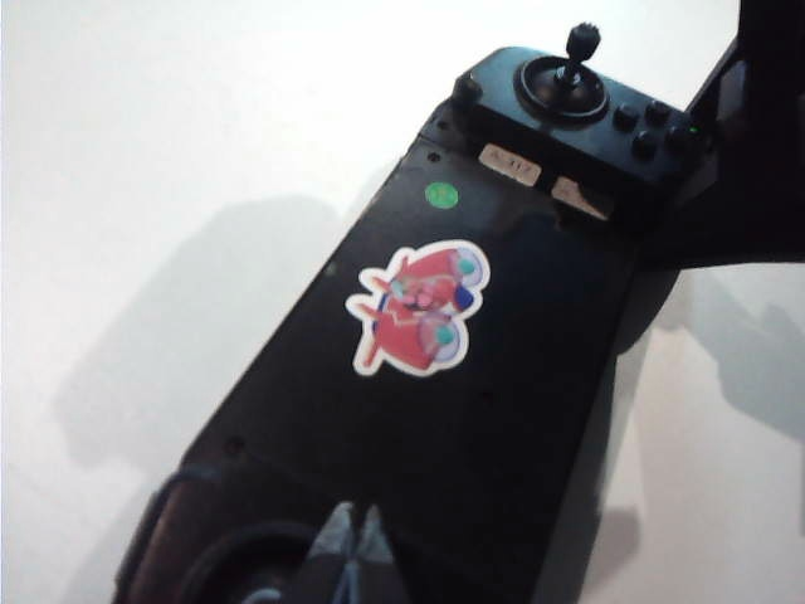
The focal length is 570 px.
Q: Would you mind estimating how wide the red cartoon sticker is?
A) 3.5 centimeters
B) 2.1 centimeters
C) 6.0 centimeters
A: A
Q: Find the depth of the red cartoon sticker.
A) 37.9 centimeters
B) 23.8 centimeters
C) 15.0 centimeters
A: C
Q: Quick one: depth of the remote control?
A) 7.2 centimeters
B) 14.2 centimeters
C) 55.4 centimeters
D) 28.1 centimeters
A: B
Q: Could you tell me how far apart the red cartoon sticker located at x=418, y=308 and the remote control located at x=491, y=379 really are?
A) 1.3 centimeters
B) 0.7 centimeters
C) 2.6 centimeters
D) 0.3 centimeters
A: C
